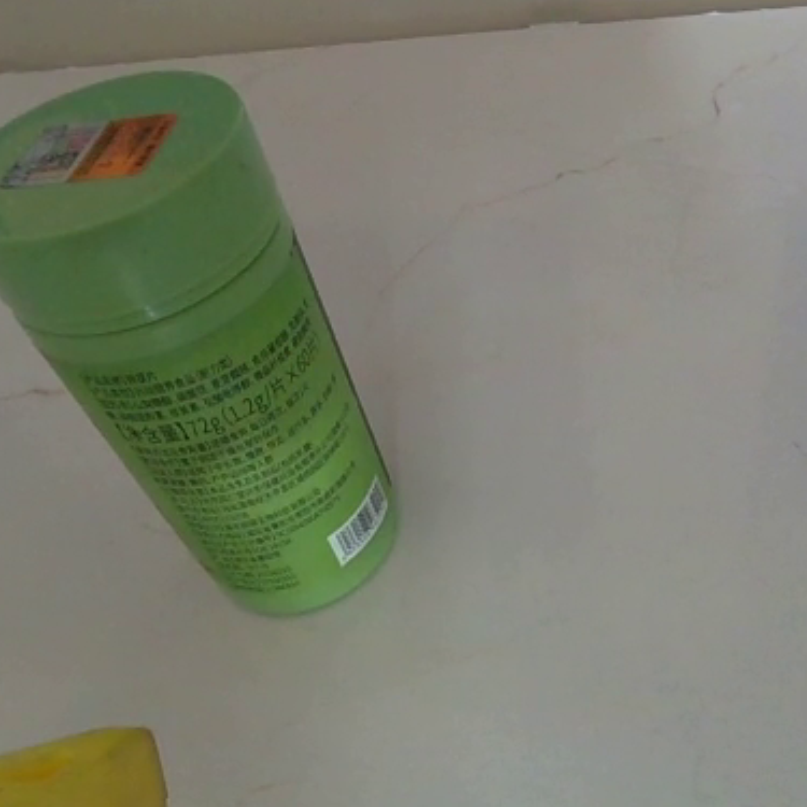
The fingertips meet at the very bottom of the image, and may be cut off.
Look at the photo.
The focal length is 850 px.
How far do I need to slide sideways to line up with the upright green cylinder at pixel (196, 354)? 0.048 m to the left
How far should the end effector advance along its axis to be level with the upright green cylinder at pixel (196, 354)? 0.062 m
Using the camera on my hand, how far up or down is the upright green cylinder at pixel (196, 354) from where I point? 0.028 m up
